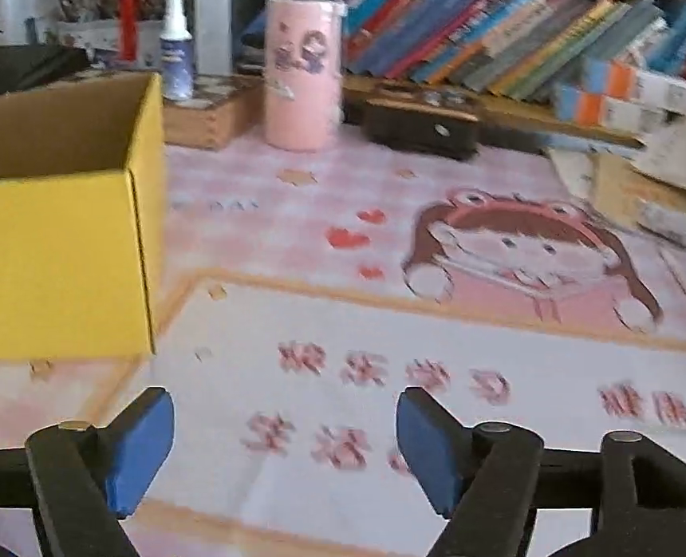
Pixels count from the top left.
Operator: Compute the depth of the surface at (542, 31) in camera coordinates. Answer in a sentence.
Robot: The range from the camera to the surface at (542, 31) is 70.2 cm.
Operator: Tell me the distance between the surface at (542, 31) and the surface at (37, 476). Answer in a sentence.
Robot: The Euclidean distance from the surface at (542, 31) to the surface at (37, 476) measures 78.1 cm.
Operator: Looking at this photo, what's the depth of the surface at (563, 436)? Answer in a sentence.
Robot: The depth at the surface at (563, 436) is 30.9 cm.
